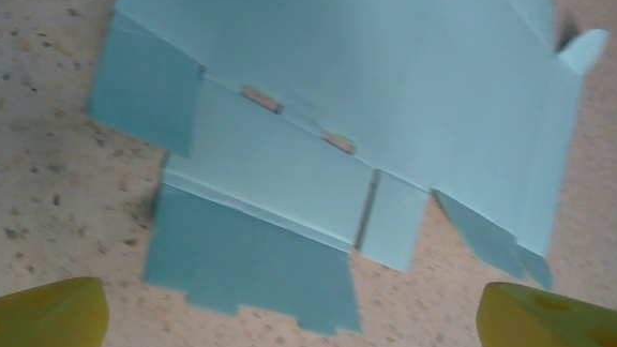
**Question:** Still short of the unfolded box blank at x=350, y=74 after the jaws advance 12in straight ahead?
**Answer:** no

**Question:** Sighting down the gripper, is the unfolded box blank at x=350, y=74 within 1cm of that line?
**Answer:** no

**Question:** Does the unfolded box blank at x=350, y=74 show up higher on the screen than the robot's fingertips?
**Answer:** yes

